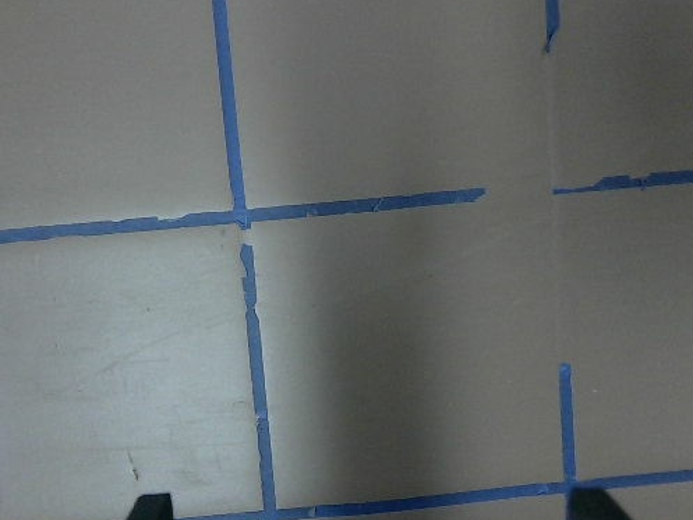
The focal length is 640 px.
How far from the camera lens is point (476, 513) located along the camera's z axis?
52.1 centimetres

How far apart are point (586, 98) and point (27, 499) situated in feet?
1.74

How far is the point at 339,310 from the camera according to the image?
0.50 metres

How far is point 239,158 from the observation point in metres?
0.48

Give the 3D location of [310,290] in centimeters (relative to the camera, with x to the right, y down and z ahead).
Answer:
(-2.8, 2.4, 49.3)

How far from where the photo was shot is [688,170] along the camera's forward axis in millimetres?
503

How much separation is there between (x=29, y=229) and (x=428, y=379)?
1.065 feet

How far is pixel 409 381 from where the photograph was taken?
505mm

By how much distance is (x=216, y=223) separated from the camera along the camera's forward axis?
0.48 meters

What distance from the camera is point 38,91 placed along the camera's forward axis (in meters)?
0.46

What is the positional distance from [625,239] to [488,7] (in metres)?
0.20

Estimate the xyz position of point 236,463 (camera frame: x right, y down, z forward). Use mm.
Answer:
(-87, 160, 503)

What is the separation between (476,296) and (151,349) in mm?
253

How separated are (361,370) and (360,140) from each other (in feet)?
0.58

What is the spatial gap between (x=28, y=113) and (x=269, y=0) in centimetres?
19.5

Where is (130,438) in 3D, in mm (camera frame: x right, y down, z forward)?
(-169, 139, 495)

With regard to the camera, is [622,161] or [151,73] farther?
[622,161]

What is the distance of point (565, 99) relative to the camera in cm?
49.1

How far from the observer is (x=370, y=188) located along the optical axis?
48.8 cm

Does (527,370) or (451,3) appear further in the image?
(527,370)
